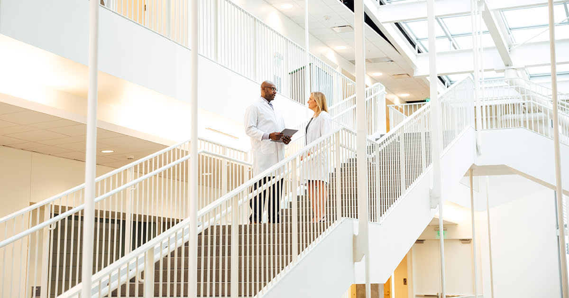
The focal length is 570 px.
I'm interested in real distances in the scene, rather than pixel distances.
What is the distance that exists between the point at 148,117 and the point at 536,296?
45.3 ft

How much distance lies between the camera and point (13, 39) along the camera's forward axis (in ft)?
18.3

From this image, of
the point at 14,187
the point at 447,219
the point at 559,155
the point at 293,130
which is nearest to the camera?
the point at 559,155

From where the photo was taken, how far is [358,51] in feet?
20.1

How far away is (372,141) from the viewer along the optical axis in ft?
22.6

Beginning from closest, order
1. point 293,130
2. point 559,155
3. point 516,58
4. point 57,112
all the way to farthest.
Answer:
1. point 559,155
2. point 293,130
3. point 57,112
4. point 516,58

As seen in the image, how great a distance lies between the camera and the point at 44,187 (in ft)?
32.3

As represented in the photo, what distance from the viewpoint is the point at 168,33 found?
8031mm

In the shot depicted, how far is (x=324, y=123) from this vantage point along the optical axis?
6.92m

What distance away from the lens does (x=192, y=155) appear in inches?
110

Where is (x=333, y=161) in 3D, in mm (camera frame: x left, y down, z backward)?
(-535, 137, -6195)

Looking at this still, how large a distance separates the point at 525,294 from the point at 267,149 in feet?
46.7

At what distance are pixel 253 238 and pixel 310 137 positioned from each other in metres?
2.35

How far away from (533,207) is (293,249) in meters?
15.4

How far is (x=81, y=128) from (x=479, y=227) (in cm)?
1464

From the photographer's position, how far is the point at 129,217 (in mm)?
6281

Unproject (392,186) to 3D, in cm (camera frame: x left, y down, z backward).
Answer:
(-136, 47, -716)

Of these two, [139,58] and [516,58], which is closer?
[139,58]

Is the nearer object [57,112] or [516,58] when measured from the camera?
[57,112]

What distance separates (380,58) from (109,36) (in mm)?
12871

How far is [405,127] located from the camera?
7684 mm

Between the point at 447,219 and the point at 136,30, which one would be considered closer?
the point at 136,30

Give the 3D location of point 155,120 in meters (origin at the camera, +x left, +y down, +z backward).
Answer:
(2.20, -0.48, -9.73)
